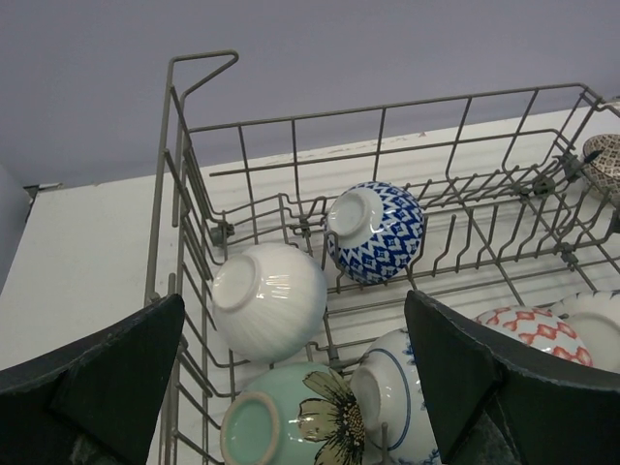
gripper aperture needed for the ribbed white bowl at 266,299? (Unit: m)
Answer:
0.086 m
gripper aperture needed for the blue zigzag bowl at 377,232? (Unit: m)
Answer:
0.088 m
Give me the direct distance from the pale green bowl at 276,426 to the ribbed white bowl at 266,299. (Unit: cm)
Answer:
8.3 cm
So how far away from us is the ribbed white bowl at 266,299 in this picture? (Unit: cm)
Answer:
27.1 cm
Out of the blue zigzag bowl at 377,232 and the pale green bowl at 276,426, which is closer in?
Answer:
The pale green bowl
